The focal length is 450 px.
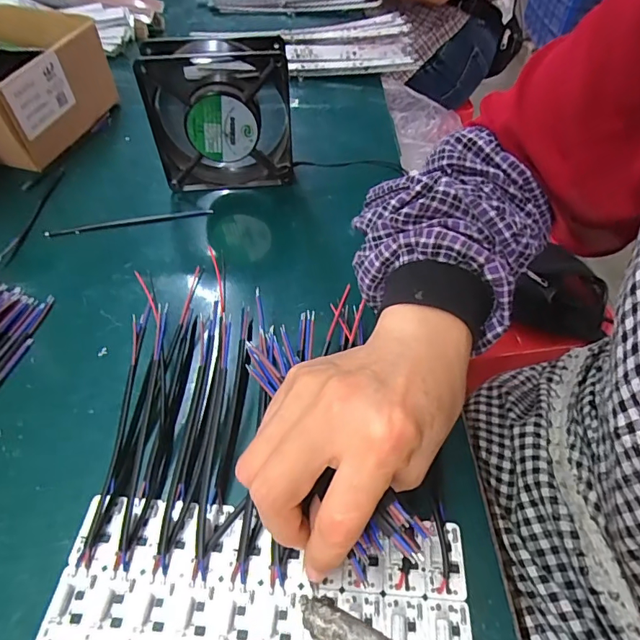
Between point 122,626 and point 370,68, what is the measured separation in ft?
2.06

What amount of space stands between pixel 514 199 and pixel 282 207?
0.761ft

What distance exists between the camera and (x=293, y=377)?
0.22m

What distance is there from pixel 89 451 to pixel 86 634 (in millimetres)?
95

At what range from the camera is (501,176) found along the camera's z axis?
0.30 m

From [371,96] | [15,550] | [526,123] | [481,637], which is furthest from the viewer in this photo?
[371,96]

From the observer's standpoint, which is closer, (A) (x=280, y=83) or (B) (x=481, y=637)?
(B) (x=481, y=637)

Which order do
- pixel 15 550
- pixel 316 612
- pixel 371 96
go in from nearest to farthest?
pixel 316 612 → pixel 15 550 → pixel 371 96

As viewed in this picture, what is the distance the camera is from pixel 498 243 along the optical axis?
281 millimetres

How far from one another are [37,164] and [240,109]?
8.82 inches

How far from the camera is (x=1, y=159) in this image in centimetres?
45.4

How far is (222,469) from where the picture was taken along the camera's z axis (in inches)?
10.18

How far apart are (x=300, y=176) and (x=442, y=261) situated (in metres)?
0.22

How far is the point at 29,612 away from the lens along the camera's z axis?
21.5 centimetres

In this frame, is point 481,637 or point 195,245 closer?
point 481,637

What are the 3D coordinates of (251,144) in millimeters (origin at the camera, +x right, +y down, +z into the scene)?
(-62, -158, 406)

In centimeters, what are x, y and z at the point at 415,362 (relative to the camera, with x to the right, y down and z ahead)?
(4.7, 2.1, 22.0)

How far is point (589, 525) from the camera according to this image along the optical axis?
0.27 metres

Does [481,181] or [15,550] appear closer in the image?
[15,550]

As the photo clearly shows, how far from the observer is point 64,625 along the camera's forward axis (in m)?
0.21

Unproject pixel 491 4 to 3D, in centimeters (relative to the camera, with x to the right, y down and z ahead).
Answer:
(34.4, -63.3, 90.5)

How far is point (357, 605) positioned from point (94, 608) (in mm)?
125

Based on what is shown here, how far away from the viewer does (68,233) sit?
39.4 cm
